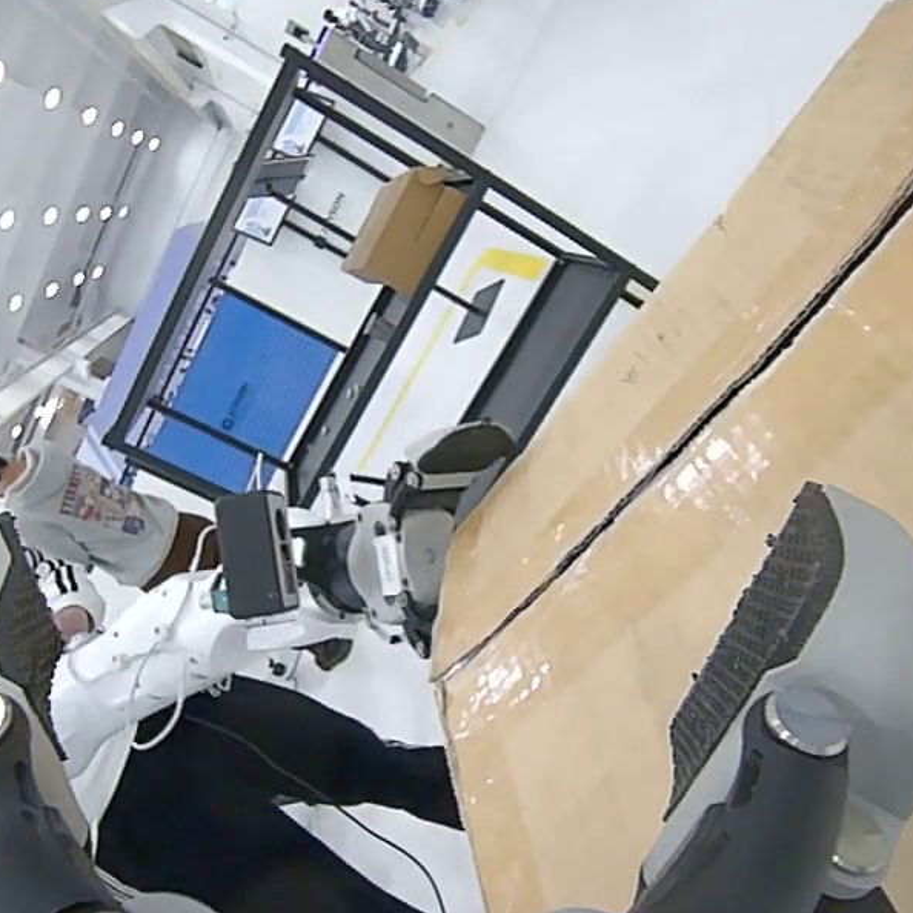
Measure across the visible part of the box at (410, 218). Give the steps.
True size ≈ 23.2 cm
Edge pixels: (378, 283), (436, 168)
Size in pixels = sqrt((436 - 378)^2 + (283 - 168)^2) = 129 px
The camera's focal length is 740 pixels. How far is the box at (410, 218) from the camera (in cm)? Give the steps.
Distance from the camera = focal length * true size / size in pixels = 740 * 23.2 / 129 = 133.1 cm
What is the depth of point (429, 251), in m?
1.35
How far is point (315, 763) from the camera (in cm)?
107.4
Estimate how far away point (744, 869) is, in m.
0.06
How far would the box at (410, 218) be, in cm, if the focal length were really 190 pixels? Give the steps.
Distance from the camera = focal length * true size / size in pixels = 190 * 23.2 / 129 = 34.2 cm
